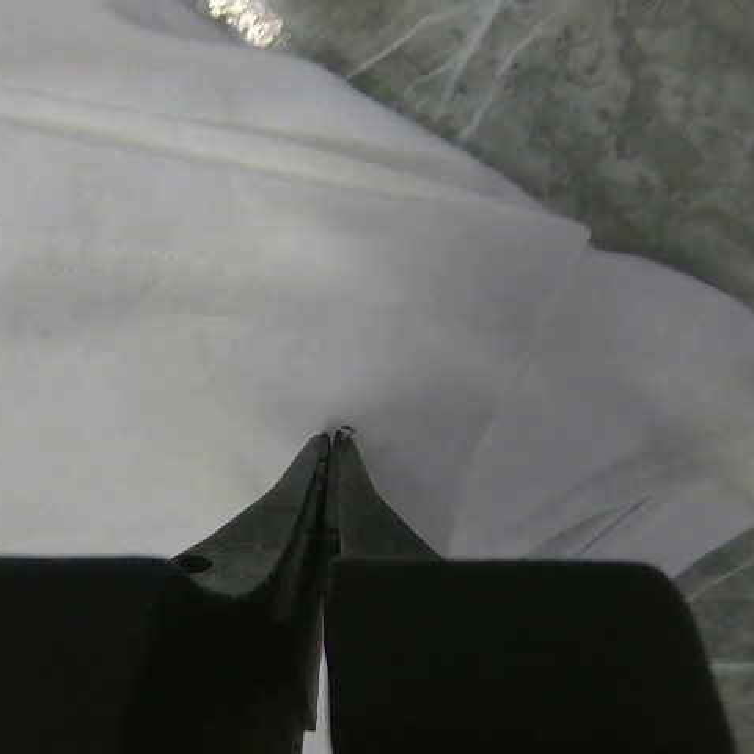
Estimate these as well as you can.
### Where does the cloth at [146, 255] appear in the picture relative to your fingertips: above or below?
Above

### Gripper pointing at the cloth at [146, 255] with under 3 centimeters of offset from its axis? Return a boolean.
False

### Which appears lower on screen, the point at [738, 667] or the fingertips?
The point at [738, 667]

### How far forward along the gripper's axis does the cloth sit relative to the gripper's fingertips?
2.1 centimeters

